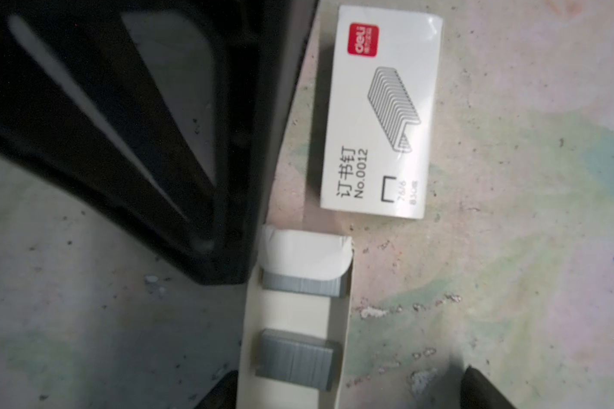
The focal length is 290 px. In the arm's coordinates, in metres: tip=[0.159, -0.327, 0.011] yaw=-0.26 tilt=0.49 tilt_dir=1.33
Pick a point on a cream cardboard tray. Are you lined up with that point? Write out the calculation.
Cream cardboard tray: pixel (289, 407)
Where the gripper would land: (347, 379)
Error right in the image ≈ -0.017 m
Error up in the image ≈ -0.001 m
Image right, in the arm's axes = (cos(yaw), sin(yaw)) = (cos(-0.26), sin(-0.26)) = (0.966, -0.257)
Image up, in the arm's axes = (-sin(yaw), cos(yaw)) = (0.257, 0.966)
Move = error right × image right + error up × image up = -0.017 × (0.966, -0.257) + (-0.001) × (0.257, 0.966) = (-0.017, 0.003) m
Goal = tip + move = (0.159, -0.327) + (-0.017, 0.003) = (0.142, -0.324) m
Length of the move = √((-0.017)² + 0.003²) = 0.017 m
Lined up (within 0.02 m)? 0.017 < 0.02, so yes
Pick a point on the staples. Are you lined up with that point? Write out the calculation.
Staples: pixel (295, 360)
Where the gripper would land: (347, 379)
Error right in the image ≈ -0.014 m
Error up in the image ≈ 0.012 m
Image right, in the arm's axes = (cos(yaw), sin(yaw)) = (cos(-0.26), sin(-0.26)) = (0.966, -0.257)
Image up, in the arm's axes = (-sin(yaw), cos(yaw)) = (0.257, 0.966)
Move = error right × image right + error up × image up = -0.014 × (0.966, -0.257) + 0.012 × (0.257, 0.966) = (-0.010, 0.015) m
Goal = tip + move = (0.159, -0.327) + (-0.010, 0.015) = (0.149, -0.312) m
Length of the move = √((-0.010)² + 0.015²) = 0.018 m
Lined up (within 0.02 m)? 0.018 < 0.02, so yes
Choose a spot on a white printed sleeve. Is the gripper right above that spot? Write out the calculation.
White printed sleeve: pixel (380, 111)
Where the gripper would land: (347, 379)
Error right in the image ≈ 0.010 m
Error up in the image ≈ 0.077 m
Image right, in the arm's axes = (cos(yaw), sin(yaw)) = (cos(-0.26), sin(-0.26)) = (0.966, -0.257)
Image up, in the arm's axes = (-sin(yaw), cos(yaw)) = (0.257, 0.966)
Move = error right × image right + error up × image up = 0.010 × (0.966, -0.257) + 0.077 × (0.257, 0.966) = (0.029, 0.072) m
Goal = tip + move = (0.159, -0.327) + (0.029, 0.072) = (0.188, -0.255) m
Length of the move = √(0.029² + 0.072²) = 0.078 m
Lined up (within 0.02 m)? 0.078 ≥ 0.02, so no
